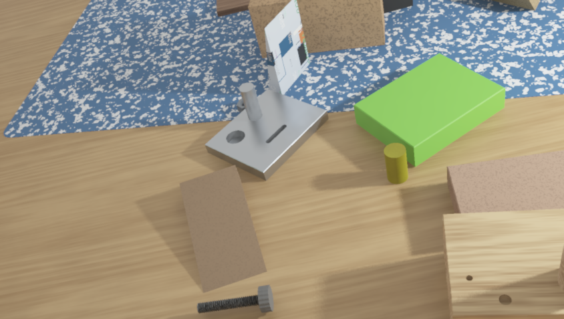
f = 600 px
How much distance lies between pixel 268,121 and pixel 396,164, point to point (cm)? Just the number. 14.6
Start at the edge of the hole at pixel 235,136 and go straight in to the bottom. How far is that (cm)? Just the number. 0.8
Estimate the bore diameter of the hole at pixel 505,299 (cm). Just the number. 0.7
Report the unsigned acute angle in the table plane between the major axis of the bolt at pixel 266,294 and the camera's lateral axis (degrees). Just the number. 1
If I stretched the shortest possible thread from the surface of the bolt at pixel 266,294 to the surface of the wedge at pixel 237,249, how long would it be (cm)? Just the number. 1.8
